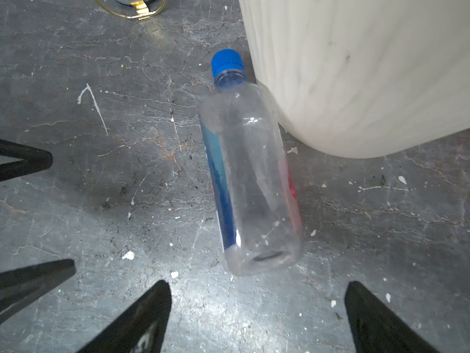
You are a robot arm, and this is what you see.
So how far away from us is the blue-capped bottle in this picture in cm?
14.1 centimetres
